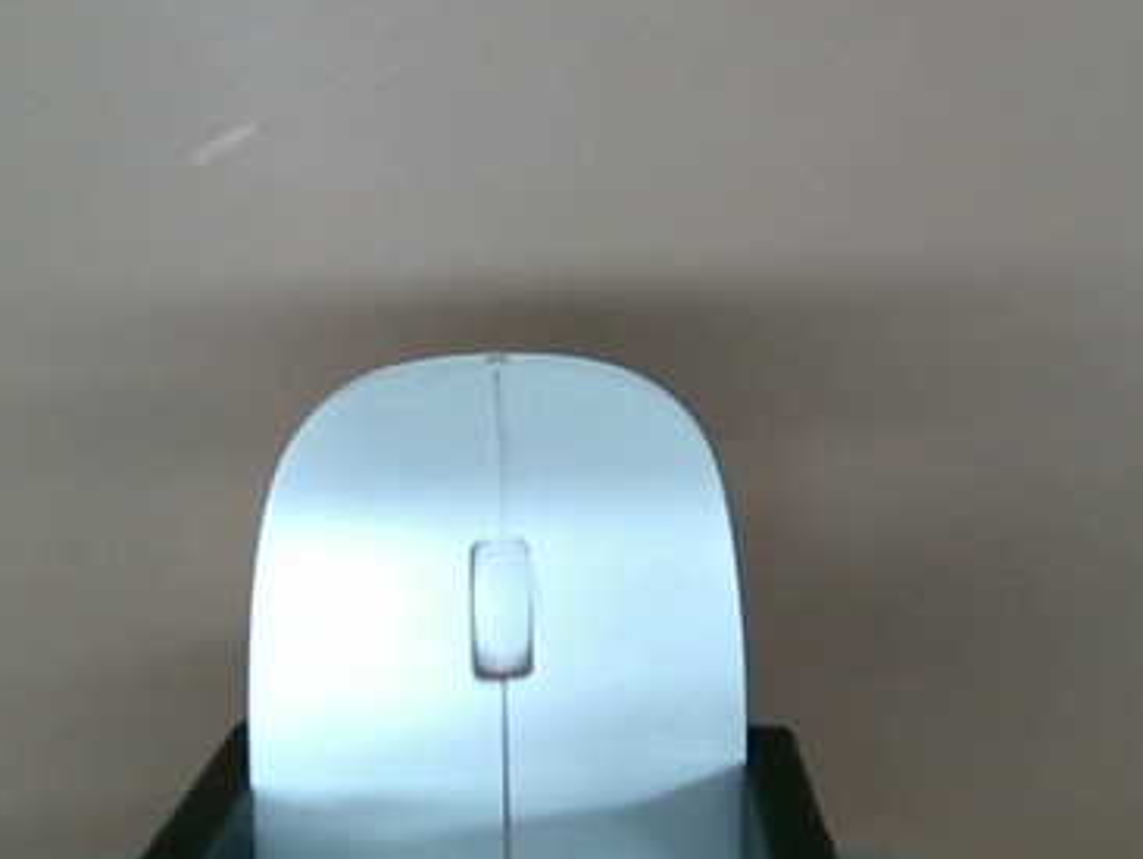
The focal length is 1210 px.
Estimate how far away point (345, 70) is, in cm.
21.6
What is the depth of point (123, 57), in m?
0.21
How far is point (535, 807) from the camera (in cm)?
13.8
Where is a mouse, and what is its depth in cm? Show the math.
Position in the image: (501, 688)
Opposite edges: (248, 709), (744, 709)
Size in the image = 744 - 248 = 496 px
True size: about 5.7 cm
Distance from the camera = focal length * true size / size in the image = 1210 * 5.7 / 496 = 13.9 cm
